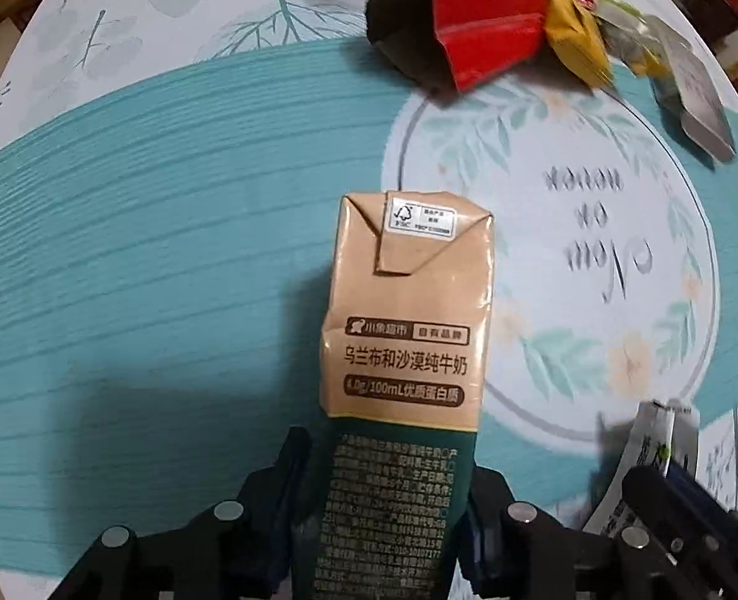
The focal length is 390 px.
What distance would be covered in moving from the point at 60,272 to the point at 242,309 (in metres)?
0.081

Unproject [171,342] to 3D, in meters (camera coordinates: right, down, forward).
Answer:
(-0.065, 0.013, 0.116)

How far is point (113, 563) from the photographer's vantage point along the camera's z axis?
0.163 ft

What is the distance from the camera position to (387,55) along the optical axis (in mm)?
146

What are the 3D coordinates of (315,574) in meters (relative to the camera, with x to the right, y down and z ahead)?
(-0.011, 0.057, 0.066)

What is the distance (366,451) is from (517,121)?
0.478 ft

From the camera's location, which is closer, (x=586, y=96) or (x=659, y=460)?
(x=659, y=460)

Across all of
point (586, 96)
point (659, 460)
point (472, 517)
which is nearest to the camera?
point (472, 517)

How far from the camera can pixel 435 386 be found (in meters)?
0.076

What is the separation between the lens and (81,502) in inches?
3.92

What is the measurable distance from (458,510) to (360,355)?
39 millimetres

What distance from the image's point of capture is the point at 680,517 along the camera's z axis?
0.252ft

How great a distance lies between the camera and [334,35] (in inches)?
5.82

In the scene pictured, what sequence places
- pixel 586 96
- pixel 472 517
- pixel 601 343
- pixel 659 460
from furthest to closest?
pixel 586 96 > pixel 601 343 > pixel 659 460 > pixel 472 517

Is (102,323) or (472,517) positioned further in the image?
(102,323)

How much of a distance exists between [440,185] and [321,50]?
8.4cm

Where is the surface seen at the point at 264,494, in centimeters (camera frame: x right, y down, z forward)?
(-2.3, 4.2, 7.5)

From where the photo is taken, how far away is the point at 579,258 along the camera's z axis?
0.449ft

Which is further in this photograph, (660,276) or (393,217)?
(660,276)

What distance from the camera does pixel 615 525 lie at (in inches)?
4.07

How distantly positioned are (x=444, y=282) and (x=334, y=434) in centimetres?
3.9

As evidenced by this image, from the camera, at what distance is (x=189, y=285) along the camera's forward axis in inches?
4.72

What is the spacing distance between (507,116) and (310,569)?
173 mm
